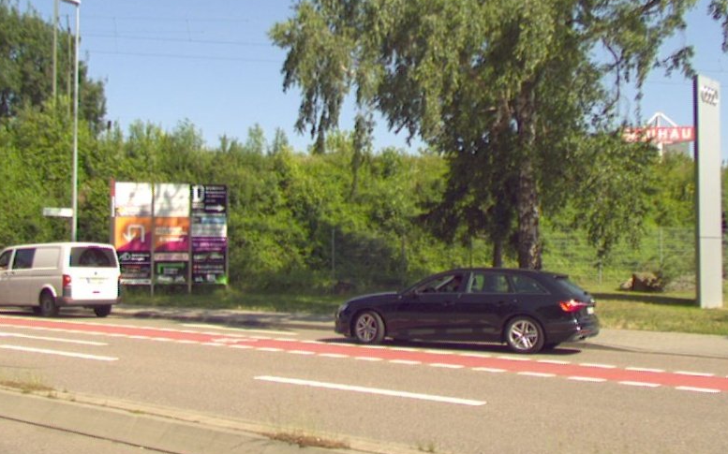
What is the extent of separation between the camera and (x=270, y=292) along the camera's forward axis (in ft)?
105

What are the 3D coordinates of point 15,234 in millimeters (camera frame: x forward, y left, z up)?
(35635, 13599, -303)

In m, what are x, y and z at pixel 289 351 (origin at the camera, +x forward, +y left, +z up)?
(15.83, 1.29, -2.06)

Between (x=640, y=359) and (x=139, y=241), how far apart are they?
20191mm

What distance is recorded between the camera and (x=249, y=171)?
1660 inches

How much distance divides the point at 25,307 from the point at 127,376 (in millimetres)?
15111

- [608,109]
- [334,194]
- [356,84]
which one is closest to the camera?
[356,84]

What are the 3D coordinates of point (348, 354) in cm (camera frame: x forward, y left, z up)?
(1544, 29, -205)

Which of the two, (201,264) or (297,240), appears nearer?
(201,264)

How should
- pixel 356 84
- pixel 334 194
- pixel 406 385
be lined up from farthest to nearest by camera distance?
pixel 334 194, pixel 356 84, pixel 406 385

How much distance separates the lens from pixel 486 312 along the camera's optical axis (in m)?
15.8

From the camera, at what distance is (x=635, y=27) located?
24519 mm

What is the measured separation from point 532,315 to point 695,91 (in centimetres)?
1101

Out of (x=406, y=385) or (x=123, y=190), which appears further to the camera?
(x=123, y=190)

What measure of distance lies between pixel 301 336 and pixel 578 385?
370 inches

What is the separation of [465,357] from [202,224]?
18.4 m

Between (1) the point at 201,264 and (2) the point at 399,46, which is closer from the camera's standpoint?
(2) the point at 399,46

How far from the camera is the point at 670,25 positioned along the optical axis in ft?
92.3

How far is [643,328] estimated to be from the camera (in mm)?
19792

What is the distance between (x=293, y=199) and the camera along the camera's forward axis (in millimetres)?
39231

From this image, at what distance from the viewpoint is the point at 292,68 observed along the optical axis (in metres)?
21.3

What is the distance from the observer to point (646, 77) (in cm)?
2897

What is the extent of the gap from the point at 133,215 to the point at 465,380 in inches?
864
